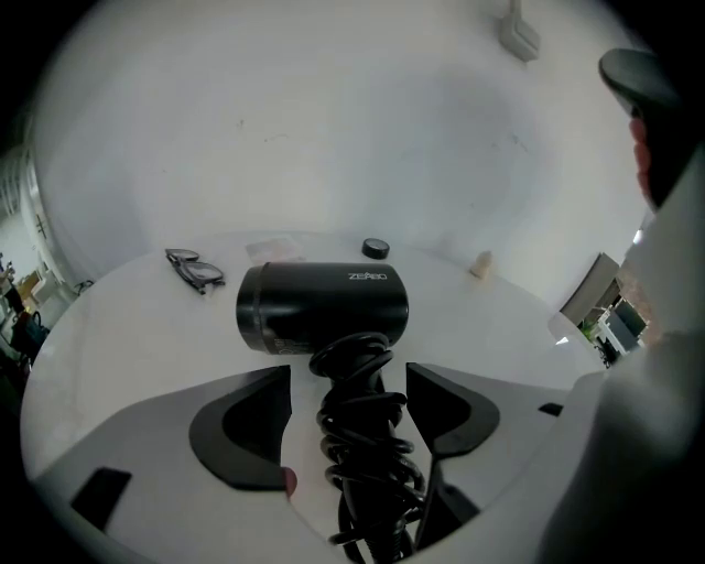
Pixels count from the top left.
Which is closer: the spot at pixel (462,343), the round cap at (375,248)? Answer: spot at pixel (462,343)
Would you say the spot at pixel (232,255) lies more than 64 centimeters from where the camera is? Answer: No
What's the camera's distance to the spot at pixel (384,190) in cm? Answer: 38.2
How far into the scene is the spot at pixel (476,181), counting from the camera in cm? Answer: 32.2
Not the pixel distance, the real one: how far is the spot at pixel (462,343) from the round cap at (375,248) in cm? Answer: 26.9
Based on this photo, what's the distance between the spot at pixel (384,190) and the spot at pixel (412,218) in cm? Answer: 10.6
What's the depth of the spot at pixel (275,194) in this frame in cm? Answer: 39.1
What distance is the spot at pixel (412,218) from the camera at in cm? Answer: 41.6
